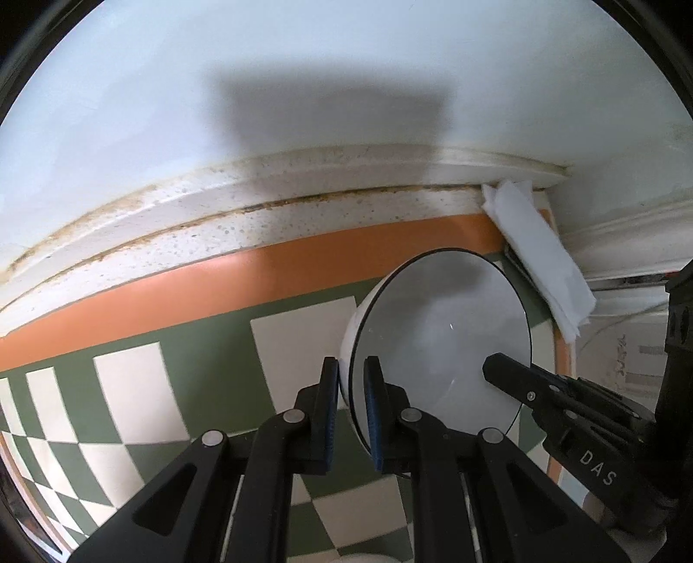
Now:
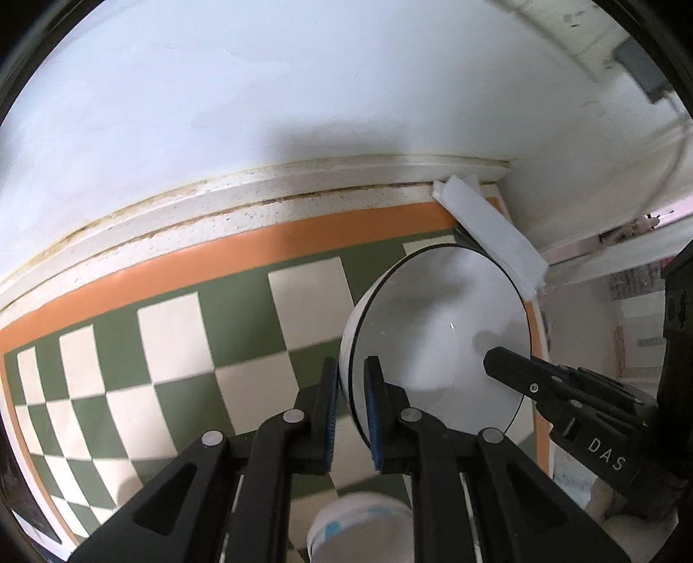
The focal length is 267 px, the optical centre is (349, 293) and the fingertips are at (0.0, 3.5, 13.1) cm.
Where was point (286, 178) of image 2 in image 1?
[275, 177]
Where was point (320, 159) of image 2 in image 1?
[329, 147]
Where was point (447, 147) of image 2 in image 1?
[502, 143]
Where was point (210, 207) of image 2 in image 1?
[167, 220]
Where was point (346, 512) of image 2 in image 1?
out of view
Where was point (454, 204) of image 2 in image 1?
[504, 217]
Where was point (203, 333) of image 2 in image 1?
[169, 394]
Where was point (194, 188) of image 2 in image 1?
[139, 198]
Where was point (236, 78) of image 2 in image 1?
out of view
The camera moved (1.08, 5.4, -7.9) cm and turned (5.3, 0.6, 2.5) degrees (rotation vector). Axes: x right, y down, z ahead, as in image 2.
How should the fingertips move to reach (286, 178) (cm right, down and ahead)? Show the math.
Same point in image 1: (275, 177)
Lens distortion: too large to triangulate
Estimated depth ≈ 22.5 cm
Right of the camera ≈ -5.9 cm
Down from the camera ≈ -10.6 cm
From the fingertips = (right, down, depth) − fingertips = (-5.9, -10.6, 22.5) − (0.0, 3.5, 13.1) = (-5.9, -14.1, 9.4) cm
If I closed now, would that point be between the fingertips? no
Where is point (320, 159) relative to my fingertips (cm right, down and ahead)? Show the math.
Same point in image 1: (329, 147)
Lens distortion: too large to triangulate
Estimated depth ≈ 22.8 cm
Right of the camera ≈ -2.7 cm
Down from the camera ≈ -12.7 cm
From the fingertips = (right, down, depth) − fingertips = (-2.7, -12.7, 22.8) − (0.0, 3.5, 13.1) = (-2.7, -16.2, 9.7) cm
If I closed now, would that point be between the fingertips? no
